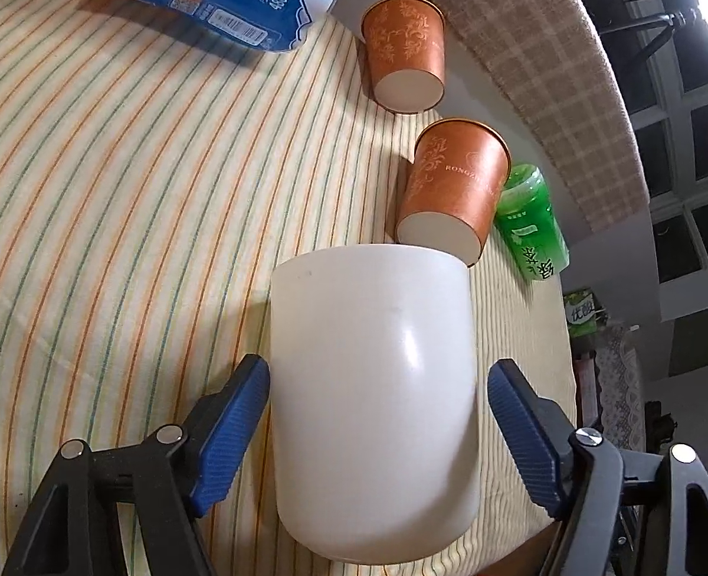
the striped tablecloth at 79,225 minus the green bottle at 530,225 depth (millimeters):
-233
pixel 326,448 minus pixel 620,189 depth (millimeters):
-342
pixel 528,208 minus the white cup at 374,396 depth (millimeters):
226
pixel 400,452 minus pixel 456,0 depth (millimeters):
-153
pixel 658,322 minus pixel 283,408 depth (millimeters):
737
